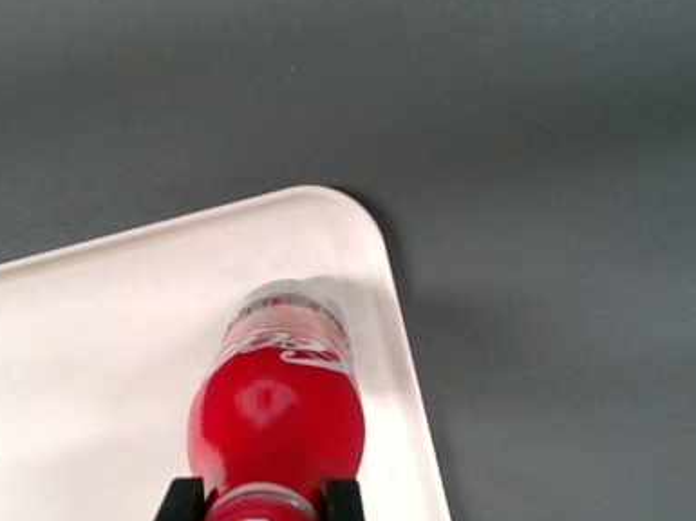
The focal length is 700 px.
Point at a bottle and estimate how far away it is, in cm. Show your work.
Pixel: (277, 413)
Endpoints: (197, 475), (352, 476)
Size in the image = √((352 − 197)² + (476 − 475)²) = 155 px
Physical size ≈ 3.6 cm
Distance from the camera = focal length × physical size ÷ size in the image = 700 × 3.6 ÷ 155 = 16.3 cm
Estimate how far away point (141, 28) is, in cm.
31.4
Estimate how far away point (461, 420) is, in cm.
32.0
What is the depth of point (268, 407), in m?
0.162
